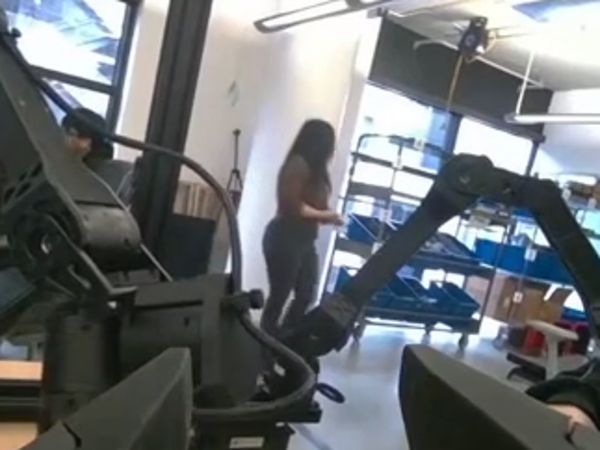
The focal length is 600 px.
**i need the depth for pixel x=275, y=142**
463.1 centimetres

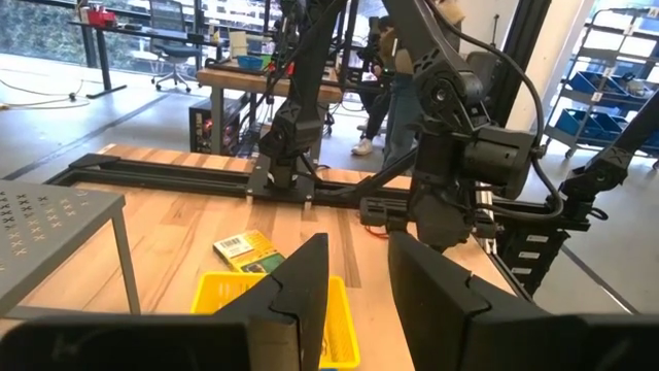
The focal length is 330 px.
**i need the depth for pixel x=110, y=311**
36.2 centimetres

